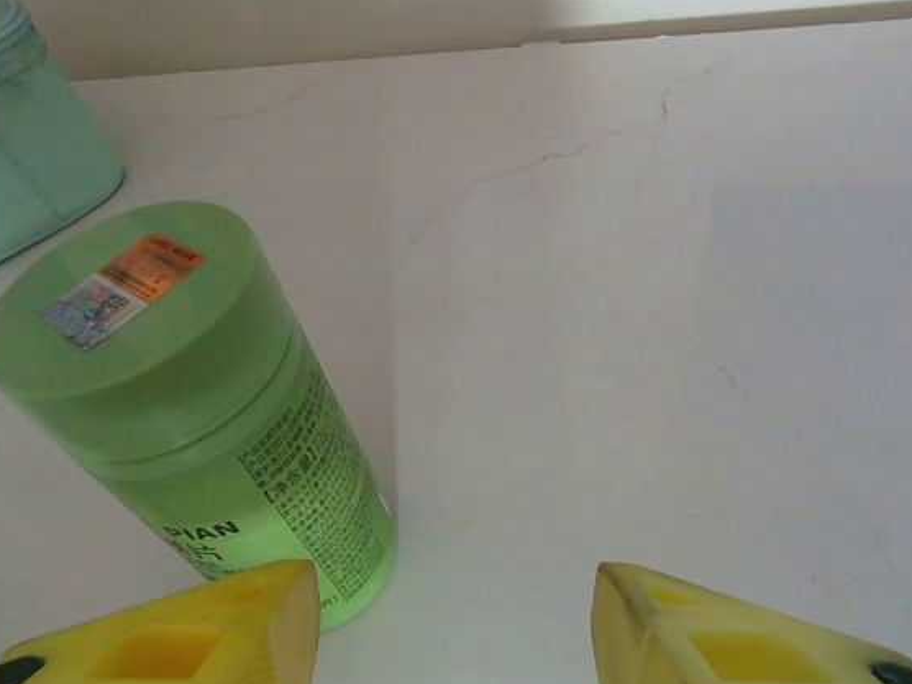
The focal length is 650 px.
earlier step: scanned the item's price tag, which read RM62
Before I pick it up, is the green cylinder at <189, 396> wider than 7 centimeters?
no
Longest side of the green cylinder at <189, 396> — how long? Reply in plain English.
The length of the green cylinder at <189, 396> is about 11.2 centimeters.
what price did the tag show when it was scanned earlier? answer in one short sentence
the tag showed a price of RM62.
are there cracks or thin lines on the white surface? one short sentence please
yes, there are a few thin crack-like lines on it.
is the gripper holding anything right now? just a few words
no, nothing between the fingers
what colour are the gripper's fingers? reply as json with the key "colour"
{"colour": "yellow"}
